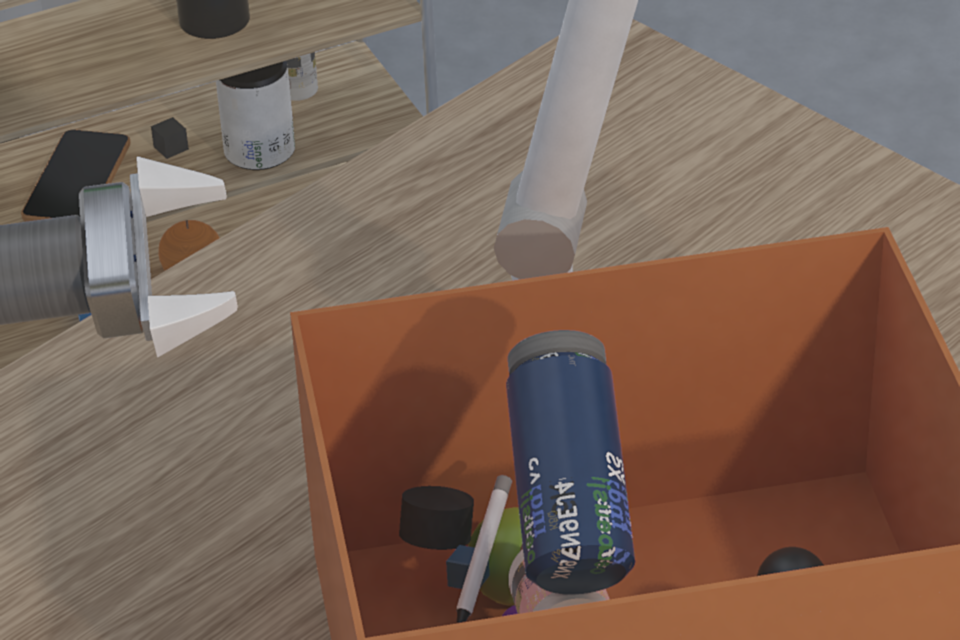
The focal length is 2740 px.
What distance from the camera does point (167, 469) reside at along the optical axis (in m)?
1.978

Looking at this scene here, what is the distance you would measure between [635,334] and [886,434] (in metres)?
0.195

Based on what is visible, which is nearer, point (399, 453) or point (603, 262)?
point (399, 453)

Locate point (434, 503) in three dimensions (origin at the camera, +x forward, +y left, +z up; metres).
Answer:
(1.821, 0.030, -0.122)

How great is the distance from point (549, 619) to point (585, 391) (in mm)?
164

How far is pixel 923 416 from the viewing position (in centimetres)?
177.7

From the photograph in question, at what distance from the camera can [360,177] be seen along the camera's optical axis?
2.241 m

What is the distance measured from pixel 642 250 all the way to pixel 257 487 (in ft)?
1.275

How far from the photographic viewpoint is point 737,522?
1911 mm

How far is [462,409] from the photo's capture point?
1.839 metres

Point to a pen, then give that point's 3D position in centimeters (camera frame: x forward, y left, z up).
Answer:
[483, 548], at (178.4, -0.2, -14.9)

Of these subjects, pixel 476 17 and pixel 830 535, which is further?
pixel 476 17

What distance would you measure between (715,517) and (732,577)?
6.0 cm

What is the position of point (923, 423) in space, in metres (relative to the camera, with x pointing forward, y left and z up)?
(1.780, -0.289, -0.067)

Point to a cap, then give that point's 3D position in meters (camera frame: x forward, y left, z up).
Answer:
(436, 517), at (1.810, 0.029, -0.131)

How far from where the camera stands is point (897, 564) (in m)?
1.576

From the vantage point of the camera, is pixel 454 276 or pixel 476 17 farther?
pixel 476 17

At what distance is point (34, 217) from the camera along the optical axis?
276.7 cm

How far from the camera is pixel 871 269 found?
1826 mm
